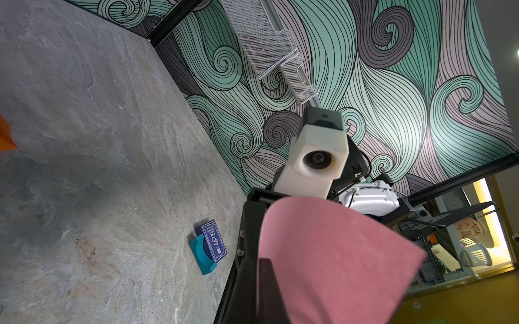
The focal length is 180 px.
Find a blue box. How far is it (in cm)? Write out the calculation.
Location: (215, 250)
Endpoints: (204, 224), (220, 259)
Size in the image = sqrt((220 - 204)^2 + (259 - 224)^2) = 38 px
Physical size ≈ 8.8 cm
Depth = focal length * physical size / size in the image = 180 * 8.8 / 38 = 41.7 cm
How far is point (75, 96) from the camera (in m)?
0.332
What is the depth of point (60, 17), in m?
0.378
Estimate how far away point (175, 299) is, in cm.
32.1
